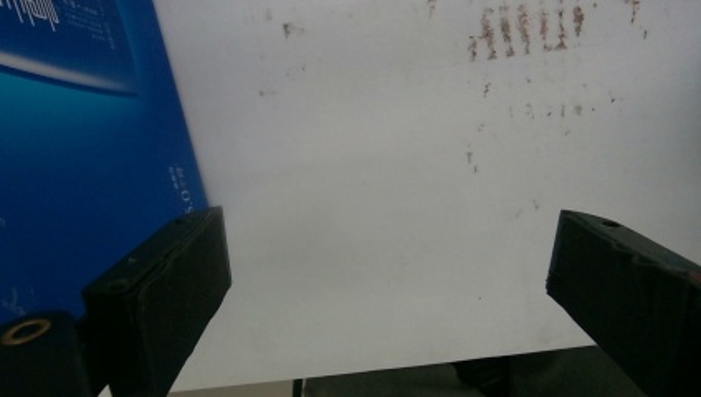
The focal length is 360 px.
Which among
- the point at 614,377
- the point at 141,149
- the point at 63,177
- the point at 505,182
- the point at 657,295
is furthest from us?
the point at 614,377

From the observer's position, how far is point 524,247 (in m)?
0.260

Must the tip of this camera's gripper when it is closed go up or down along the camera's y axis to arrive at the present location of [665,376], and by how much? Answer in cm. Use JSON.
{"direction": "down", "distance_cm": 2.4}

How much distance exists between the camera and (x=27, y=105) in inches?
4.86

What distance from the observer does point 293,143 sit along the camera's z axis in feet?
0.794

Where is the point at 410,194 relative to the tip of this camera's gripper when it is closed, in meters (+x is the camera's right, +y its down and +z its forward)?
(0.032, -0.010, 0.138)

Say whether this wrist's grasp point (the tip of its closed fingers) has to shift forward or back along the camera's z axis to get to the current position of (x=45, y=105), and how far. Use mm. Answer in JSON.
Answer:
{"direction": "forward", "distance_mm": 18}

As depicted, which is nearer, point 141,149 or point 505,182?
point 141,149

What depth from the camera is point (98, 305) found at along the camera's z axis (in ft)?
0.199

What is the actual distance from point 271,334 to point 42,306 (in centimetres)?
18.0

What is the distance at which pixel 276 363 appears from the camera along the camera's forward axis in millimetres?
283

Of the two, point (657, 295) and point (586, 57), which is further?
point (586, 57)

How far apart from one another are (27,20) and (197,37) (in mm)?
106

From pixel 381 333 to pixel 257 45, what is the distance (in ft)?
0.735

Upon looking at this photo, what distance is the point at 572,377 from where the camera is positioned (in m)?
0.412

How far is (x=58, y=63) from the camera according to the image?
0.458 ft

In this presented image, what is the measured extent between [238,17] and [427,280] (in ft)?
0.722

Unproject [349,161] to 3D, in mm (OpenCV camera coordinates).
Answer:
(0, -25, 245)

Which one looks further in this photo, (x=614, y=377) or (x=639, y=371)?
(x=614, y=377)

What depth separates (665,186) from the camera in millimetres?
248

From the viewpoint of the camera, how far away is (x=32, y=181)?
12.1 centimetres

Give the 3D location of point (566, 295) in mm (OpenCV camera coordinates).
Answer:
(53, 24, 87)

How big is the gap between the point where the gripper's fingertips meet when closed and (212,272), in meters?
0.052

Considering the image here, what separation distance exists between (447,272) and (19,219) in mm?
239

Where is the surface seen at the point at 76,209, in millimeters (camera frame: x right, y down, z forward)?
(-106, 4, 138)

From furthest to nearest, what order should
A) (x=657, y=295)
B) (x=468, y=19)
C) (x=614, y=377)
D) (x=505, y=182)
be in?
(x=614, y=377)
(x=505, y=182)
(x=468, y=19)
(x=657, y=295)

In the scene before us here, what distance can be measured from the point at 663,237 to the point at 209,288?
31.2cm
